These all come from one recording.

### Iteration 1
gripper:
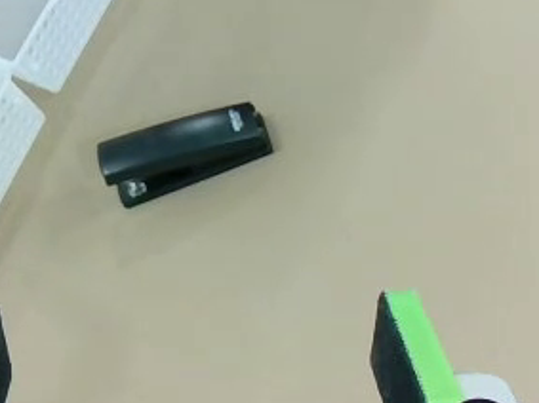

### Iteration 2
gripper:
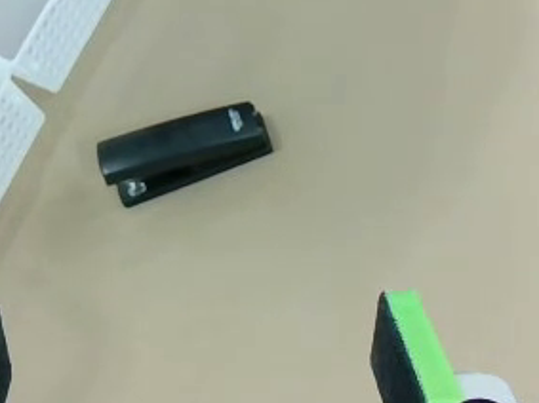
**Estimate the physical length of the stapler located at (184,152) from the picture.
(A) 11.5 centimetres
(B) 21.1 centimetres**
A

